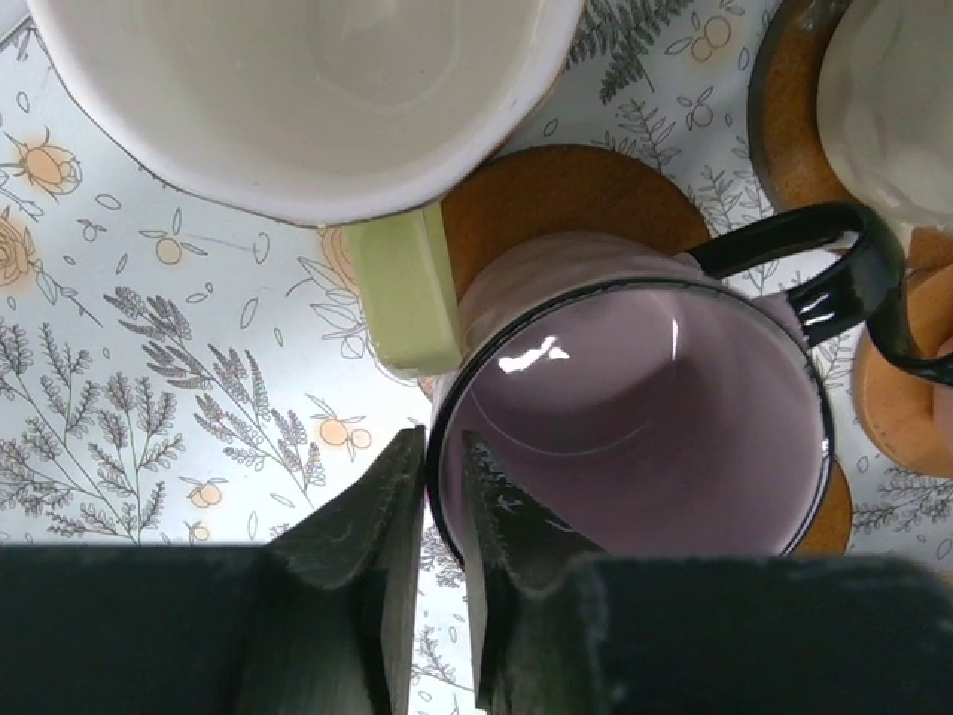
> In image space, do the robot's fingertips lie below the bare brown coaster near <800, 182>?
Yes
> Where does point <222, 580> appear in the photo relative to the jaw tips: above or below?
Below
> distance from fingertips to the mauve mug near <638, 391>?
Approx. 66 millimetres
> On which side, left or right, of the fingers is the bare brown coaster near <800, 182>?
Right
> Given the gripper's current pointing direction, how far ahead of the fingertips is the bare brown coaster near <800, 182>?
Approx. 93 millimetres
